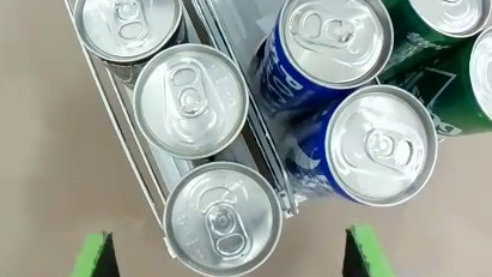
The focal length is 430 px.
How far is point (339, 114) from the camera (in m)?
0.175
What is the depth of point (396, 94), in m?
0.178
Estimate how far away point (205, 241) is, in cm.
18.4
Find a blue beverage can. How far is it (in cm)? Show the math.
Position in the image: (366, 150)
Endpoints: (356, 201), (367, 87)
Size in the image = √((367 - 356)² + (201 - 87)²) = 115 px
Actual size ≈ 4.9 cm
Depth = focal length · actual size / size in the image = 430 · 4.9 / 115 = 18.3 cm
